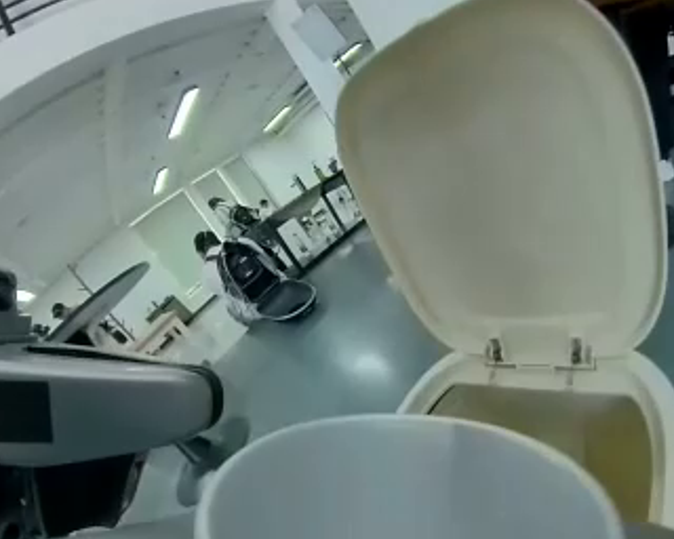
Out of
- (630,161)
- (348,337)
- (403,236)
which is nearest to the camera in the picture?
(630,161)

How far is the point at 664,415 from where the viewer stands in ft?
0.354

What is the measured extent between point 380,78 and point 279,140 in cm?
788.1

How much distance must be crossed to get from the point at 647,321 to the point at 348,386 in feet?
3.237

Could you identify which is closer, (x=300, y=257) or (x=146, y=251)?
(x=300, y=257)

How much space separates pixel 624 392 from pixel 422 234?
7.25 inches

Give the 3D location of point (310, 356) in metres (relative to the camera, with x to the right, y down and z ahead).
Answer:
(-0.124, 0.381, 1.390)

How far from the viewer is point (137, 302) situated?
22.096ft

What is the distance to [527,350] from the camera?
8.35 inches

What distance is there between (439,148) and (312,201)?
2.760 meters

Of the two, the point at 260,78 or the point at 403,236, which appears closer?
the point at 403,236

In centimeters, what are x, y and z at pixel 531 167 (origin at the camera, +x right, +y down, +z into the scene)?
(10.7, -6.4, 16.3)

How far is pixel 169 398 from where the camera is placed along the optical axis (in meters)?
0.099

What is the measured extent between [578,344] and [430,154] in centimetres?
16.6

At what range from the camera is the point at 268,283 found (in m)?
2.075

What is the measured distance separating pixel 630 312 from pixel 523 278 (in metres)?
0.076

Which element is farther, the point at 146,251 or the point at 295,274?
the point at 146,251

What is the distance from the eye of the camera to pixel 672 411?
0.347 feet

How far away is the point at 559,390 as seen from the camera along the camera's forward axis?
184 millimetres

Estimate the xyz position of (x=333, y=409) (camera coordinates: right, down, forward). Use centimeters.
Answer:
(-2.2, 45.3, 98.0)

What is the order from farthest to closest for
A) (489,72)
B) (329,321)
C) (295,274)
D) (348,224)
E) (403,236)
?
1. (348,224)
2. (295,274)
3. (329,321)
4. (403,236)
5. (489,72)

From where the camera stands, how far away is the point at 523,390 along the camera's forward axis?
20.8 cm

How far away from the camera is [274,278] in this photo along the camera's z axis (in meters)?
2.097
